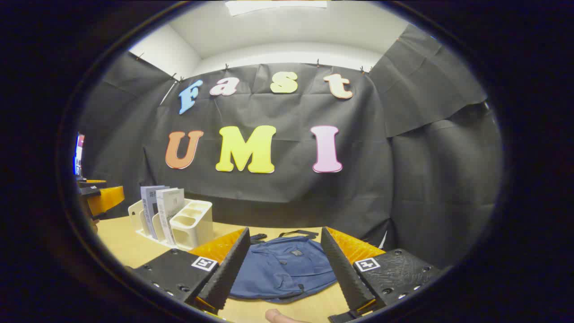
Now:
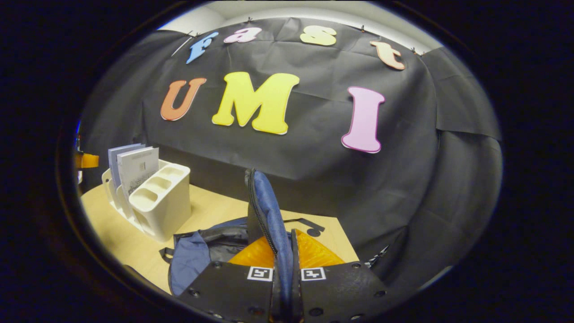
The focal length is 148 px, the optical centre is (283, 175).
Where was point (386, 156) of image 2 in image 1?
[351, 170]
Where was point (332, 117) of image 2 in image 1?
[303, 153]
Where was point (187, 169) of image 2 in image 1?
[209, 203]
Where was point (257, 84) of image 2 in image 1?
[246, 136]
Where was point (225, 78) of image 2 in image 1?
[220, 132]
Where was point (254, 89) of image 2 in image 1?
[245, 141]
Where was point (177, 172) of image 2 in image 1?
[202, 205]
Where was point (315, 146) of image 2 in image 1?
[295, 176]
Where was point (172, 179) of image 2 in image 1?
[201, 209]
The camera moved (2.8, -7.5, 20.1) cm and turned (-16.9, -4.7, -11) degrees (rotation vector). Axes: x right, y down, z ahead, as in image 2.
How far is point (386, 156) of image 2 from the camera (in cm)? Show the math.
Match in image 1: (351, 170)
Lens distortion: too large to triangulate
Estimated depth ≈ 47.8 cm
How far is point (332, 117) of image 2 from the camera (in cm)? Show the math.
Match in image 1: (303, 153)
Lens distortion: too large to triangulate
Estimated depth ≈ 47.9 cm
